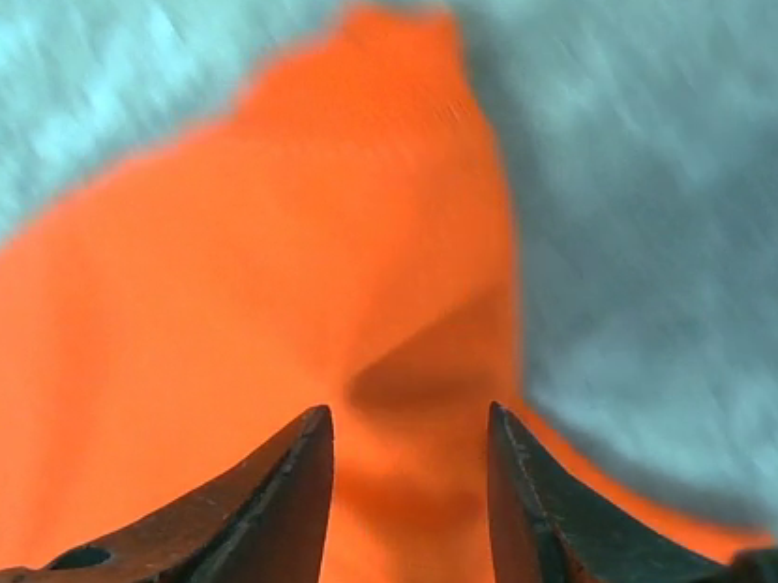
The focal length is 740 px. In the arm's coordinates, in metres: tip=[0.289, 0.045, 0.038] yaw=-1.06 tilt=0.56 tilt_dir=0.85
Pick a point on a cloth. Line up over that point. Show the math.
Cloth: pixel (287, 259)
Where the gripper would land: (435, 375)
Gap right in the image ~ -0.035 m
Gap up in the image ~ 0.025 m
Image right, in the arm's axes = (cos(yaw), sin(yaw)) = (cos(-1.06), sin(-1.06)) = (0.489, -0.872)
Image up, in the arm's axes = (-sin(yaw), cos(yaw)) = (0.872, 0.489)
Move = gap right * image right + gap up * image up = -0.035 * (0.489, -0.872) + 0.025 * (0.872, 0.489) = (0.005, 0.043) m
New position = tip + move = (0.289, 0.045) + (0.005, 0.043) = (0.294, 0.088) m
Distance to move = sqrt(0.005**2 + 0.043**2) = 0.043 m
Lined up already (within 0.02 m)? 0.043 >= 0.02, so no
